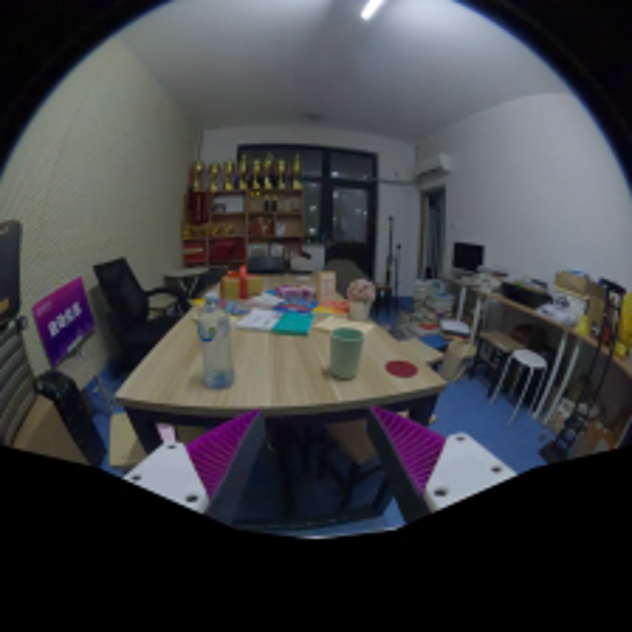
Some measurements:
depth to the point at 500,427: 1.25m
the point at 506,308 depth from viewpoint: 2.14m
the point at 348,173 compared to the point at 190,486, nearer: the point at 190,486
